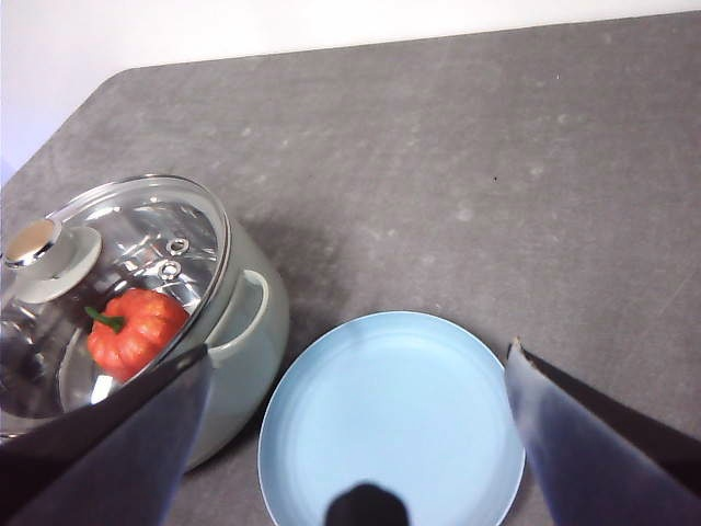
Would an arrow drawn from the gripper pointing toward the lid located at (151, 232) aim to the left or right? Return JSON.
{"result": "left"}

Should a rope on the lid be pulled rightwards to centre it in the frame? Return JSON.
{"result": "yes"}

